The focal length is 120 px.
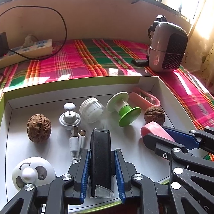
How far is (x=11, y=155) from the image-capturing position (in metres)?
0.105

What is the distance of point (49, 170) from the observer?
0.093 m

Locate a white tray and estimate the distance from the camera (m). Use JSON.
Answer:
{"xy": [2, 129], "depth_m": 0.110}

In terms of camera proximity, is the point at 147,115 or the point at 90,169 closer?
the point at 90,169

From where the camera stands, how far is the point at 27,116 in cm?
14.5

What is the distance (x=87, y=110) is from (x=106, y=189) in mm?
86

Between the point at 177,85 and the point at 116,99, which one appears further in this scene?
the point at 177,85

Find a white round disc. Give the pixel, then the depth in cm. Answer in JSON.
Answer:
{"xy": [32, 173], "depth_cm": 8.2}

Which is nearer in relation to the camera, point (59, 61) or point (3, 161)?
point (3, 161)

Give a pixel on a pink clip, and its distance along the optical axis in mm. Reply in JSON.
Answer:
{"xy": [145, 99], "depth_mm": 182}

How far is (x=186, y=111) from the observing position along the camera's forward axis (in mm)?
207

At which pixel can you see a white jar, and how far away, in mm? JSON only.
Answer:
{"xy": [91, 109], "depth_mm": 140}

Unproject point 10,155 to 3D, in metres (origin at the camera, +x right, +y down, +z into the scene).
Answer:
(-0.112, 0.053, 0.104)

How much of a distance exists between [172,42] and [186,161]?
0.827 feet

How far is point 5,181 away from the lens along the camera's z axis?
8.2cm

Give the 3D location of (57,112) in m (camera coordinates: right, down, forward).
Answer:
(-0.066, 0.007, 0.157)

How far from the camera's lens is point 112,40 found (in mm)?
419

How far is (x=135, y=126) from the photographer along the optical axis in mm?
162

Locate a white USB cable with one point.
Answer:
[76, 143]

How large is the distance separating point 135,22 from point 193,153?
0.482m

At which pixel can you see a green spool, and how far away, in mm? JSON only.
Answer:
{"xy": [124, 109], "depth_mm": 145}

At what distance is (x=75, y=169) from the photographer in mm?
83

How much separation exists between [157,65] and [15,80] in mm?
311
